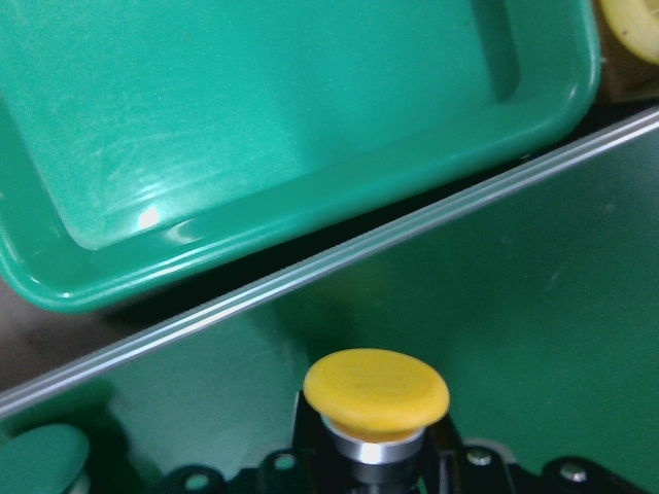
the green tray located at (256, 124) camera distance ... 21 centimeters
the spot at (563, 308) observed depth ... 16 centimeters
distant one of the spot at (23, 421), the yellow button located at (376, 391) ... The spot at (23, 421)
